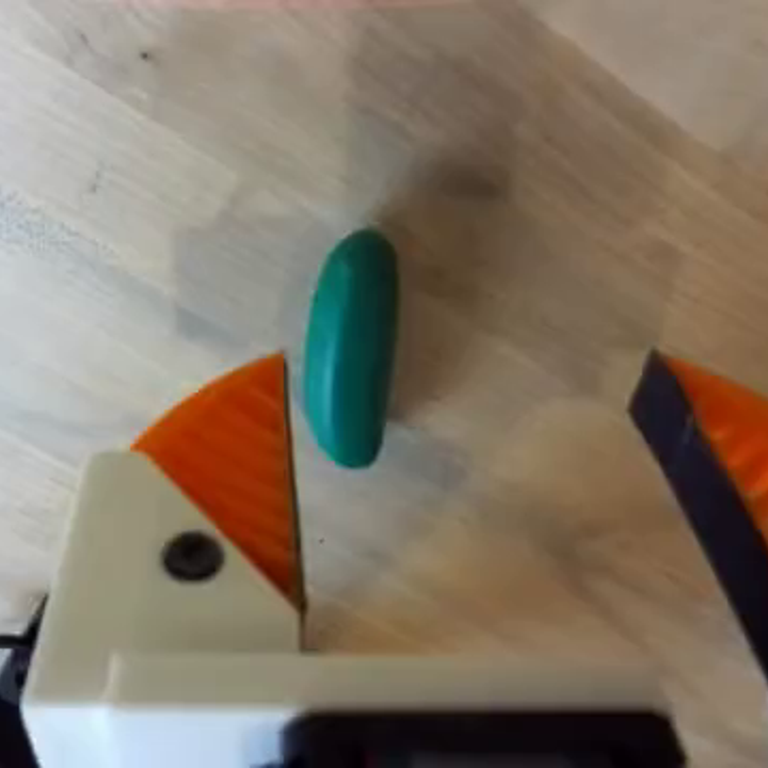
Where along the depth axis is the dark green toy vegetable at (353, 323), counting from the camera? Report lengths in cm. approx. 25.6 centimetres
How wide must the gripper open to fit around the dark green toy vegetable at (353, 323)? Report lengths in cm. approx. 3.0 centimetres
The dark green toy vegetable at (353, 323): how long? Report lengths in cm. approx. 8.2 centimetres
